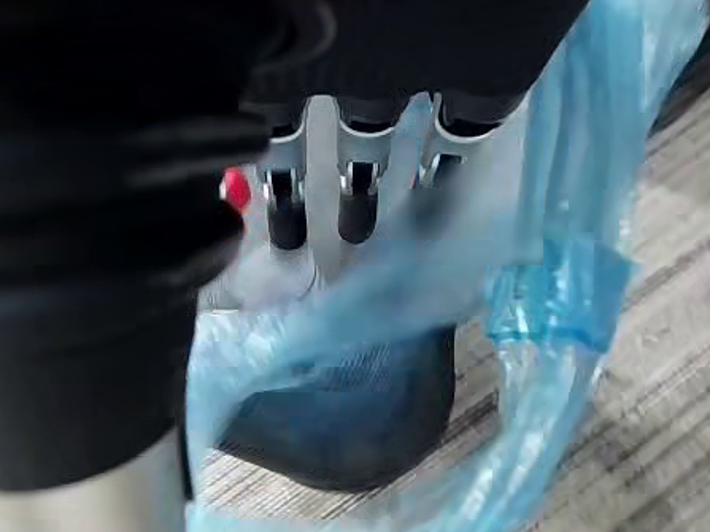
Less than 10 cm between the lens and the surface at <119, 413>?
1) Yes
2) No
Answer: 1)
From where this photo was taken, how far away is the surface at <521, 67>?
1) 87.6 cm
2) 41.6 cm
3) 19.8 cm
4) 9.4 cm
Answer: 4)
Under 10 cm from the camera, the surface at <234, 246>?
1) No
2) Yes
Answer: 2)
